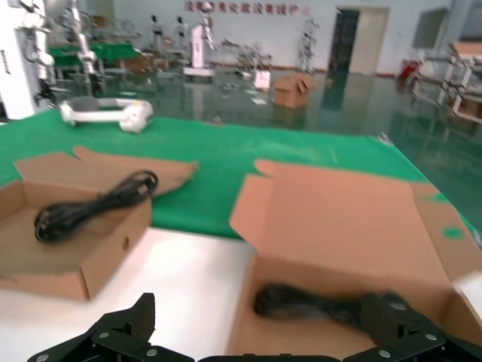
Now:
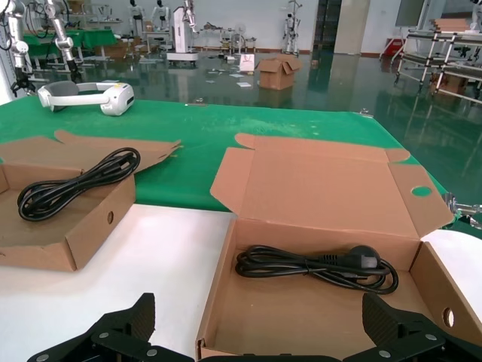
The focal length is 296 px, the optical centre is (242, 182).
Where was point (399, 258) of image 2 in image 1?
[430, 307]
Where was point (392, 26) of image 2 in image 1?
[408, 47]
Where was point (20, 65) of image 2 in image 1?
[44, 76]
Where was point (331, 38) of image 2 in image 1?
[346, 58]
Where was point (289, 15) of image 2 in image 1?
[305, 34]
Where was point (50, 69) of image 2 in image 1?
[72, 80]
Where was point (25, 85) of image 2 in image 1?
[48, 96]
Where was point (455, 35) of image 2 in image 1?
[473, 59]
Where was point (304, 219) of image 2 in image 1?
[327, 257]
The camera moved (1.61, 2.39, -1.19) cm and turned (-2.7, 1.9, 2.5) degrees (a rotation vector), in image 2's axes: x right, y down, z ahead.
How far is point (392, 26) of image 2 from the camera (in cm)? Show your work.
Same point in image 1: (408, 47)
Lens distortion: small
With the camera's turn undone = (408, 47) rotated by (2.7, -1.9, -2.5) degrees = (393, 25)
Shift in x = 393 - 392 = 1 px, too small to triangulate
Depth by eye: about 570.6 cm
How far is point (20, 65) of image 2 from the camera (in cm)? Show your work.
Same point in image 1: (44, 76)
Lens distortion: small
With the camera's turn undone = (44, 76) rotated by (2.7, -1.9, -2.5) degrees = (21, 67)
Shift in y = 67 - 65 = 2 px, too small to triangulate
Depth by eye: about 203.3 cm
